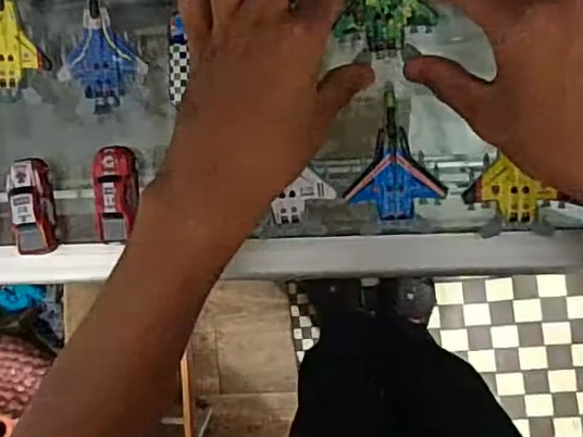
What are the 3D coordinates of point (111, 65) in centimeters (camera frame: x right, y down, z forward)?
(-11.7, -9.9, 38.4)

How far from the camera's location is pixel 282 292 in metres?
1.54

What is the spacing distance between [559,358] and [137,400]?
54.04 inches

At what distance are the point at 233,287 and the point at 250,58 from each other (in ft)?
4.18

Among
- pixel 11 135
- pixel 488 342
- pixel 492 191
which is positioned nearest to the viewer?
pixel 492 191

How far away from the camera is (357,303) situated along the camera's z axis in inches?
57.50

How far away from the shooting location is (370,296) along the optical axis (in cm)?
147.0

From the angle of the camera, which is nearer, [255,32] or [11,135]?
[255,32]

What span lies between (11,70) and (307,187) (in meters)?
0.21

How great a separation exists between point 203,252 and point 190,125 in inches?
2.60

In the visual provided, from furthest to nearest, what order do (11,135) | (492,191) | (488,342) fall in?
(488,342)
(11,135)
(492,191)

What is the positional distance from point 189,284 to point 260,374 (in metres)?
1.27

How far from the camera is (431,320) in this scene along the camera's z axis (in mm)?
1493

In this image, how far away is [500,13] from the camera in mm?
303

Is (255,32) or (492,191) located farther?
(492,191)

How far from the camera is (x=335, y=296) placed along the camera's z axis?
143.7 centimetres

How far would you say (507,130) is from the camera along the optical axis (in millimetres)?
321

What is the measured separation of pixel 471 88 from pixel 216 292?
4.190 feet

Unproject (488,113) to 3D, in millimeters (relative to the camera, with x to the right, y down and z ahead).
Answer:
(101, -55, 327)

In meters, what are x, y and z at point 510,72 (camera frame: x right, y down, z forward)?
(0.107, -0.073, 0.310)

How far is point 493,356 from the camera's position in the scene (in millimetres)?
1511

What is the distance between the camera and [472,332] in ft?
4.95
